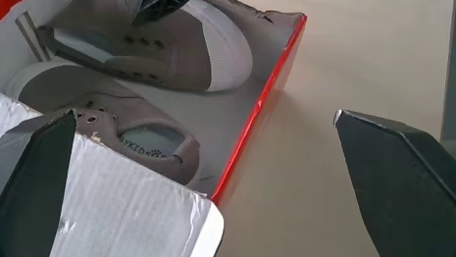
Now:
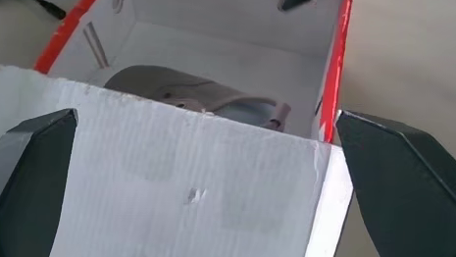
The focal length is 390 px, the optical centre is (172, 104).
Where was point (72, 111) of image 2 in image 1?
on the gripper
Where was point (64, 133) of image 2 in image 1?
on the gripper
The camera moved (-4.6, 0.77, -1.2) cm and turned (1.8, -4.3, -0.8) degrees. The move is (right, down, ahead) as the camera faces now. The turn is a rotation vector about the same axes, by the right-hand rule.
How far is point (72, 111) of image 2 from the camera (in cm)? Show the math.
In image 1: it moves with the camera, so can't triangulate
Estimated depth ≈ 10.0 cm
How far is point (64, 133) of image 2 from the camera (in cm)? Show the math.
In image 1: it moves with the camera, so can't triangulate
Estimated depth ≈ 9.3 cm
